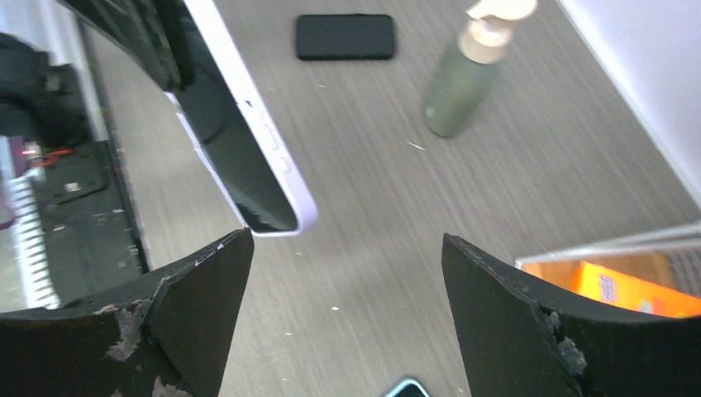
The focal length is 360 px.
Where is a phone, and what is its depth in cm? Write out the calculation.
Pixel: (354, 36)
Endpoints: (296, 37), (394, 37)
Size in pixels = 394 − 296 = 98 px
Physical size ≈ 14.5 cm
Distance = focal length × physical size / size in pixels = 360 × 14.5 / 98 = 53.3 cm
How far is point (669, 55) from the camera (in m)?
0.476
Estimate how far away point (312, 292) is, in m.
0.437
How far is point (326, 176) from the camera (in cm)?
47.8
